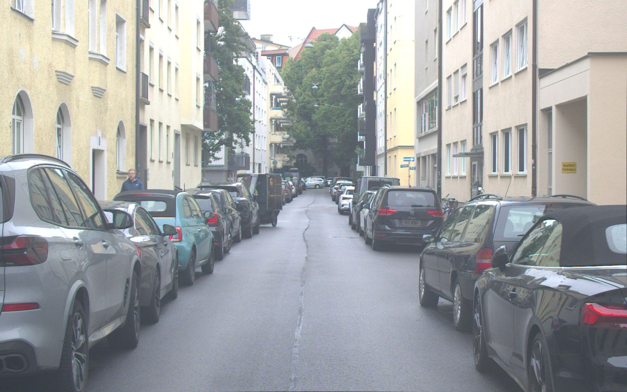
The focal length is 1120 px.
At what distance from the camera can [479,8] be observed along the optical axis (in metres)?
39.9

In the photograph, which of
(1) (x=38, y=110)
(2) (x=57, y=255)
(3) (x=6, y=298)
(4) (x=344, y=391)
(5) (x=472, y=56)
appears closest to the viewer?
(3) (x=6, y=298)

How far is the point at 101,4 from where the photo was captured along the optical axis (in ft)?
101

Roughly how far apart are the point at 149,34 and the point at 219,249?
20.5m

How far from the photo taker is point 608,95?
73.2 feet

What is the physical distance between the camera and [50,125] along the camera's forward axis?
81.2 ft

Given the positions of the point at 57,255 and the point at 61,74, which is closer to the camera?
the point at 57,255

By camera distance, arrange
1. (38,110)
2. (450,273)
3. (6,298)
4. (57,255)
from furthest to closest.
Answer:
(38,110), (450,273), (57,255), (6,298)

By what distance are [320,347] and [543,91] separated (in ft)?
61.6

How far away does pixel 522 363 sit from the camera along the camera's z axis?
741 centimetres

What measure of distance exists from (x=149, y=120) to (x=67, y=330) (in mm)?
31337

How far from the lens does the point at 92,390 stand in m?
7.92

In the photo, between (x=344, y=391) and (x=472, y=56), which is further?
(x=472, y=56)

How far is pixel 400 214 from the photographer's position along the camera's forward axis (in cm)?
2732

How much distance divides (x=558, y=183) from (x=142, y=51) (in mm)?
16034

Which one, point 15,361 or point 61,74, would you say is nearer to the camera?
point 15,361

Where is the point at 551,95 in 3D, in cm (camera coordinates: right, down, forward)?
(584, -234, 2720)

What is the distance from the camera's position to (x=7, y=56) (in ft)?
69.3

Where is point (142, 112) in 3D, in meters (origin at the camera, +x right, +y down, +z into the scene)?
(-5.63, -2.64, 37.33)

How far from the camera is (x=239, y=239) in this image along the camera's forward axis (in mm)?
26024

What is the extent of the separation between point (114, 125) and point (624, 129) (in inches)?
611

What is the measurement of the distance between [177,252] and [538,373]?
26.9ft

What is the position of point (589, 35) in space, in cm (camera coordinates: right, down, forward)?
(675, -377, 2719)
